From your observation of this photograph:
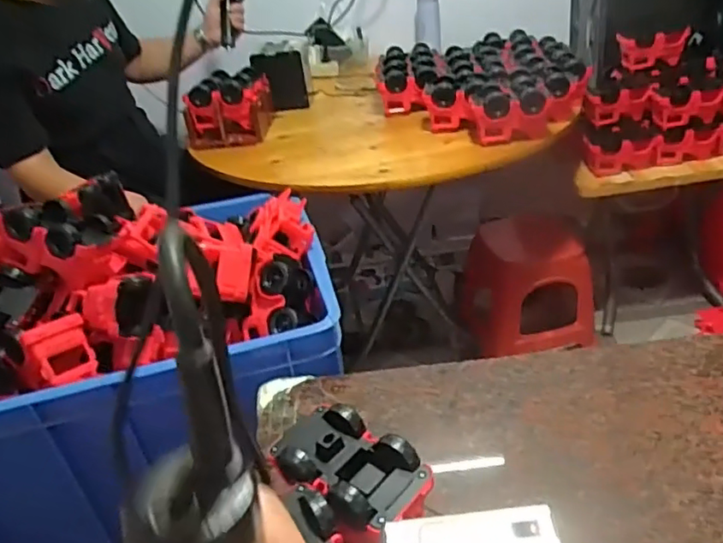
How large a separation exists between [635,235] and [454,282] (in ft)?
2.10

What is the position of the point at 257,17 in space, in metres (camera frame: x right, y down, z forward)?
(-0.348, -0.853, 2.037)

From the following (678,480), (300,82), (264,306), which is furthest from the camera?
(300,82)

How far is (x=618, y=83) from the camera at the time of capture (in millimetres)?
1515

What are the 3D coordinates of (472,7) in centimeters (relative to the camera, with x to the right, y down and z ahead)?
(34.5, -81.5, 182.9)

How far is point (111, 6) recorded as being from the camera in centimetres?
144.6

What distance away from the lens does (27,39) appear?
122.3 centimetres

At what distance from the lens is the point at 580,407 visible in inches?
27.27

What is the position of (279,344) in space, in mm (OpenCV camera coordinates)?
(-107, 96, 796)

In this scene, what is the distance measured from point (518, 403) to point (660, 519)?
19.8 cm

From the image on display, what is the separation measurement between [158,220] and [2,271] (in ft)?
0.73

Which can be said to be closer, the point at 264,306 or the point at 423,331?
the point at 264,306

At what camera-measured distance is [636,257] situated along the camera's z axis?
2022mm

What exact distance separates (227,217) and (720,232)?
1.49 m

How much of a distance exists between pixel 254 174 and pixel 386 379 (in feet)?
1.98

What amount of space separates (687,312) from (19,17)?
1.96 metres

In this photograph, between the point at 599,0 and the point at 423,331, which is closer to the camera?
the point at 599,0

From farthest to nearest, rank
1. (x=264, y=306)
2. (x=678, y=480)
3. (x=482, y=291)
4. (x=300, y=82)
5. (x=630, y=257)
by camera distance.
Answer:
(x=630, y=257) > (x=482, y=291) > (x=300, y=82) > (x=264, y=306) > (x=678, y=480)

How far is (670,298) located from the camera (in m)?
1.95

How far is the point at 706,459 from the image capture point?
605mm

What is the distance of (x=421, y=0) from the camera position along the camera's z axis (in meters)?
1.78

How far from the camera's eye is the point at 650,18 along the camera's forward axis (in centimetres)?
159.4
